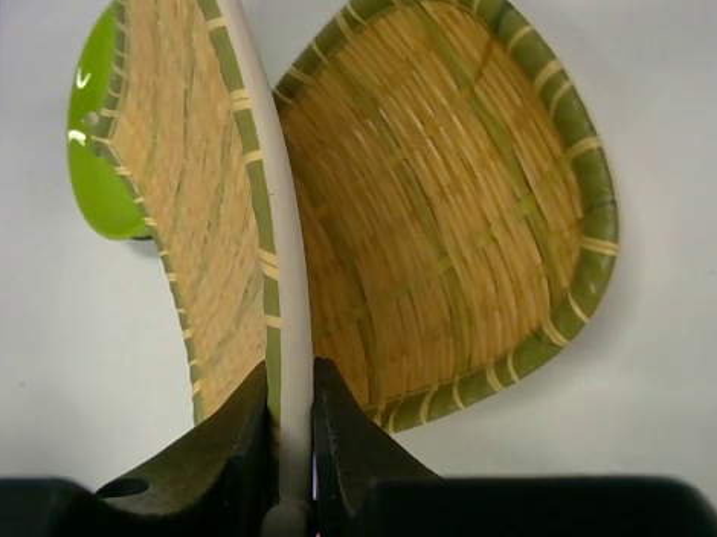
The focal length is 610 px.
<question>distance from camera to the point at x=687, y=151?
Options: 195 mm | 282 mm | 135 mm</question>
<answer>195 mm</answer>
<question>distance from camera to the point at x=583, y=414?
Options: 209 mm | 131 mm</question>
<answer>209 mm</answer>
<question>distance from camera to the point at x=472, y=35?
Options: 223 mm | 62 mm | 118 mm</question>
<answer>223 mm</answer>
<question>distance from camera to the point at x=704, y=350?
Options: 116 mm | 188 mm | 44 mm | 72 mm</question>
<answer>188 mm</answer>
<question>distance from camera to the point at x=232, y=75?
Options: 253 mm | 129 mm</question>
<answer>129 mm</answer>
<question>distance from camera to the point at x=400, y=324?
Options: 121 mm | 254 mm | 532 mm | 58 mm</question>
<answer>254 mm</answer>
